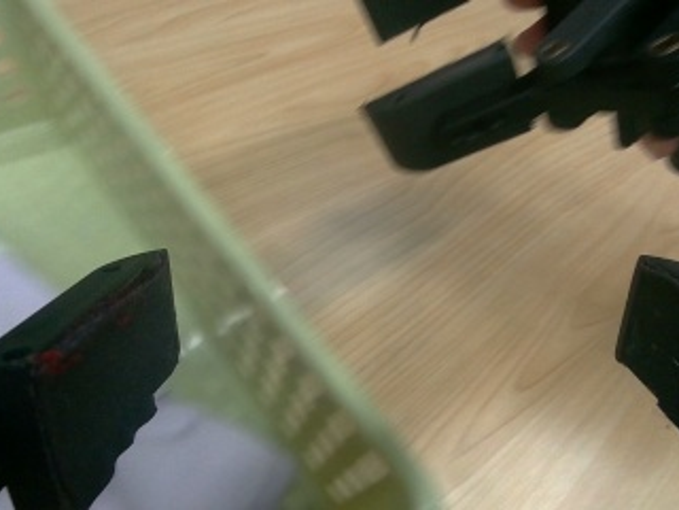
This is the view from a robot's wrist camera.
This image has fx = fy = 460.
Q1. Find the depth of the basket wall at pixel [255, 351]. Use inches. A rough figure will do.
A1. 7 inches

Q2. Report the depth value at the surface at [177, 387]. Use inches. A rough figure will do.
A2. 8 inches

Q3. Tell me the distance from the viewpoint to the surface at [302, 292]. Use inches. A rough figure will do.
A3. 9 inches

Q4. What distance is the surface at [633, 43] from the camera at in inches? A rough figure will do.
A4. 4 inches

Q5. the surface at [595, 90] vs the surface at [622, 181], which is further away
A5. the surface at [622, 181]

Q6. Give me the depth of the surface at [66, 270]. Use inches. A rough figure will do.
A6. 8 inches

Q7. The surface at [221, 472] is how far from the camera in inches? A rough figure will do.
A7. 7 inches

